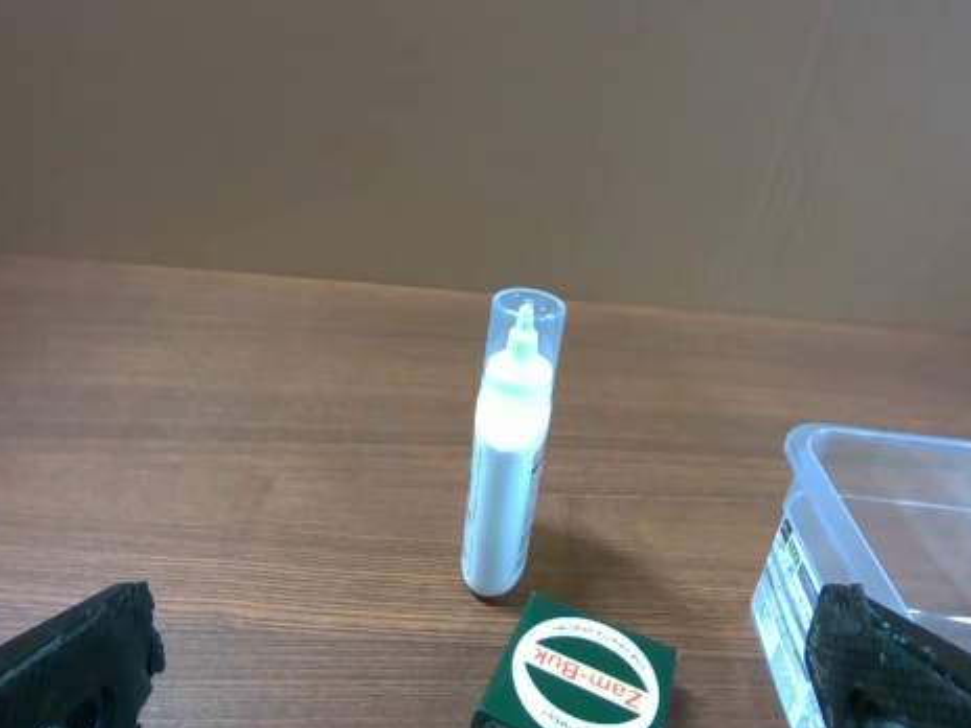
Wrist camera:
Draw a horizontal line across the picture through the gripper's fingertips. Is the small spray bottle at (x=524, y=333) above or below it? In the picture, the small spray bottle at (x=524, y=333) is above the gripper's fingertips.
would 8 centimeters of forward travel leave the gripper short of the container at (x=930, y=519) yes
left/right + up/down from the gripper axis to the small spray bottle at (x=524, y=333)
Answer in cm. It's 1.5 centimeters to the right and 3.1 centimeters down in the gripper's frame.
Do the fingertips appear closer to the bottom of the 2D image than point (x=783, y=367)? Yes.
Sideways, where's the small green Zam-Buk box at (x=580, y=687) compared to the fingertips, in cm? About 3.6 centimeters to the right, I think.
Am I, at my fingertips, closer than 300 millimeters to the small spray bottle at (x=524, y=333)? yes
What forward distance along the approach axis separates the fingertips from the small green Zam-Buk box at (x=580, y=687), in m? 0.107 meters more.
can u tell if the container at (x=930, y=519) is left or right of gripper Right for the container at (x=930, y=519).
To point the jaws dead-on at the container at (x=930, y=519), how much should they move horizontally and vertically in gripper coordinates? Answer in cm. To center the container at (x=930, y=519) on the tool axis, the gripper moves 20.3 centimeters to the right and 12.1 centimeters down.
